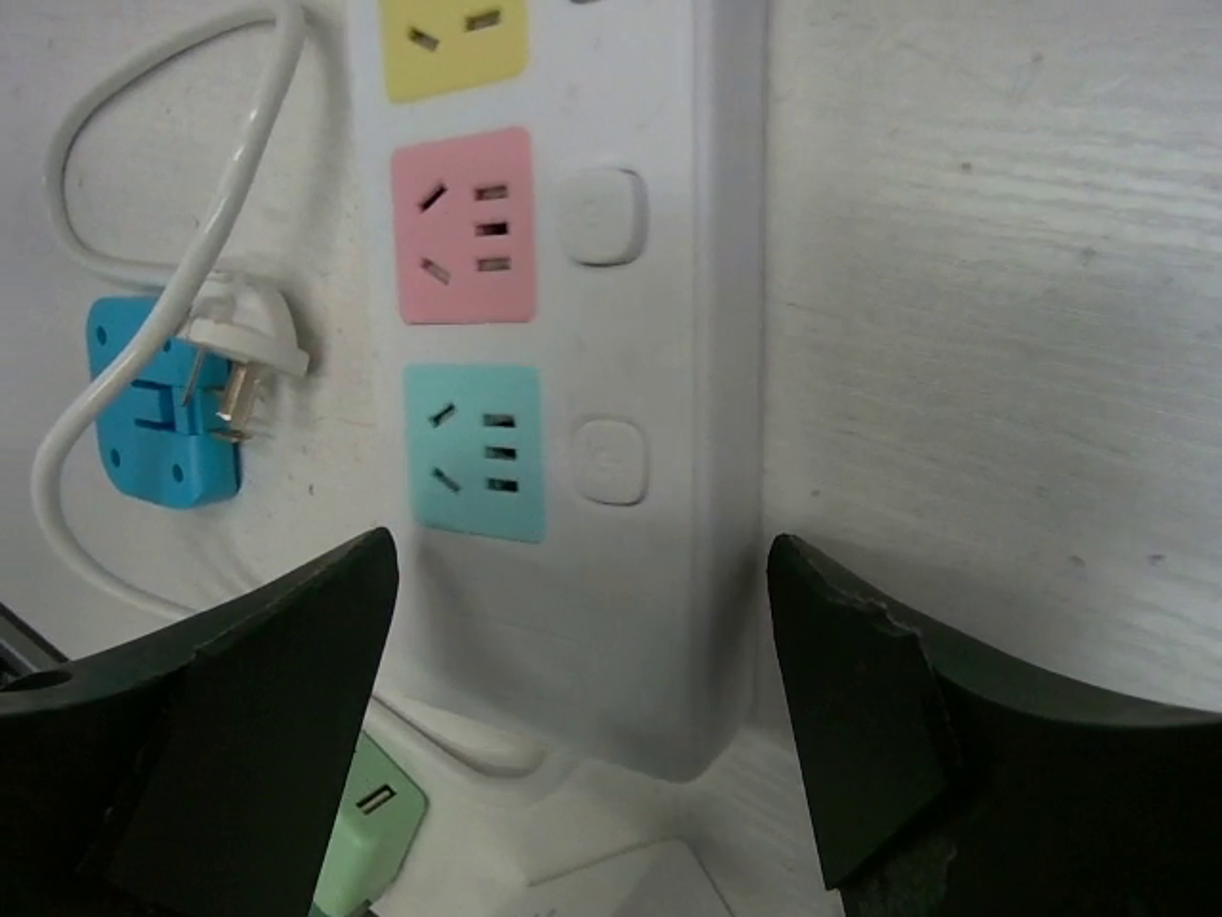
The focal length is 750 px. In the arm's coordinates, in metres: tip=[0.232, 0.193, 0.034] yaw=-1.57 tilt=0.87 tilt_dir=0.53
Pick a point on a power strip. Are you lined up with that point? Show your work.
Power strip: at (562, 151)
Going straight down, the gripper lands at: (580, 552)
Offset right in the picture ≈ 0.003 m
Offset up in the picture ≈ 0.074 m
Picture right, in the arm's axes = (cos(yaw), sin(yaw)) = (cos(-1.57), sin(-1.57)) = (0.001, -1.000)
Picture up, in the arm's axes = (-sin(yaw), cos(yaw)) = (1.000, 0.001)
Move = offset right × picture right + offset up × picture up = 0.003 × (0.001, -1.000) + 0.074 × (1.000, 0.001) = (0.074, -0.003) m
New position = tip + move = (0.232, 0.193) + (0.074, -0.003) = (0.306, 0.190) m
Distance to move = √(0.074² + (-0.003)²) = 0.074 m
Lined up (within 0.02 m)? 0.074 ≥ 0.02, so no
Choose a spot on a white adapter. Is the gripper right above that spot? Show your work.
White adapter: at (659, 879)
Going straight down, the gripper lands at: (580, 552)
Offset right in the picture ≈ 0.008 m
Offset up in the picture ≈ -0.085 m
Picture right, in the arm's axes = (cos(yaw), sin(yaw)) = (cos(-1.57), sin(-1.57)) = (0.001, -1.000)
Picture up, in the arm's axes = (-sin(yaw), cos(yaw)) = (1.000, 0.001)
Move = offset right × picture right + offset up × picture up = 0.008 × (0.001, -1.000) + (-0.085) × (1.000, 0.001) = (-0.085, -0.008) m
New position = tip + move = (0.232, 0.193) + (-0.085, -0.008) = (0.147, 0.185) m
Distance to move = √((-0.085)² + (-0.008)²) = 0.085 m
Lined up (within 0.02 m)? 0.085 ≥ 0.02, so no
